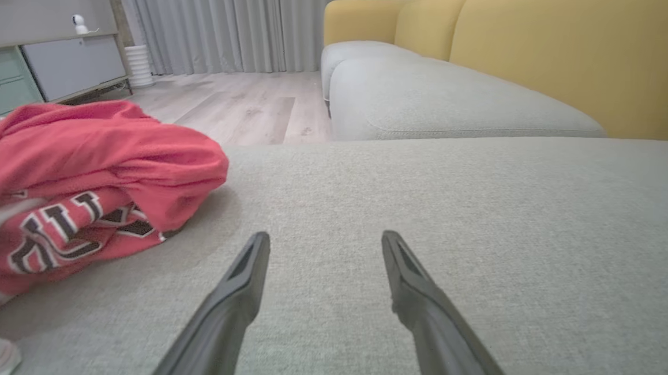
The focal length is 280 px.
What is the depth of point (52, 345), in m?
0.15
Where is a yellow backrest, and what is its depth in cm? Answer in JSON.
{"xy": [597, 51], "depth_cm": 65.6}
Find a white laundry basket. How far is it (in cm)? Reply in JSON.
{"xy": [141, 80], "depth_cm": 265.8}
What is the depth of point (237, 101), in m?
2.18
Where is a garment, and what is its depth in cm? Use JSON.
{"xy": [84, 178], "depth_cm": 17.8}
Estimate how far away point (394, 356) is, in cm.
14.6
